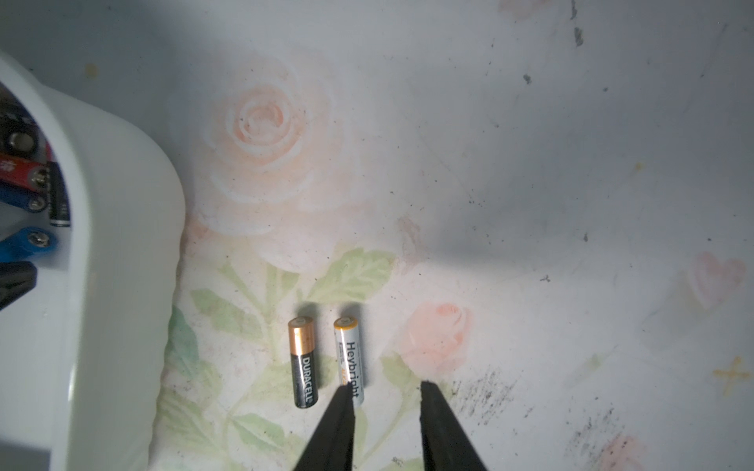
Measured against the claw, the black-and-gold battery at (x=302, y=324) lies left.
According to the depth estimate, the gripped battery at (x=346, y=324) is 15.0 centimetres from the camera.
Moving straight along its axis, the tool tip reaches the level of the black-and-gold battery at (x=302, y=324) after 5.1 centimetres.
